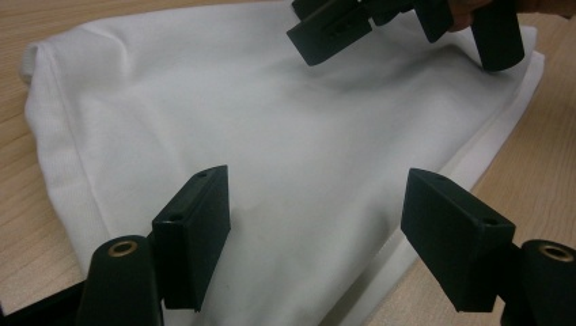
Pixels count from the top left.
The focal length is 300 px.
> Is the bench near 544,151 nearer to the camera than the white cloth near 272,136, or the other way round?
white cloth
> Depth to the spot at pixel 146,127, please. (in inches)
5.1
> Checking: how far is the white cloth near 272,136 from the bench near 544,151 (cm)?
17.0
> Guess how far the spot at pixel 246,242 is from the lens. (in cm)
9.8
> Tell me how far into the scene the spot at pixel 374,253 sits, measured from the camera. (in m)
0.118
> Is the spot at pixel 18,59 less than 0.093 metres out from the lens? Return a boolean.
False
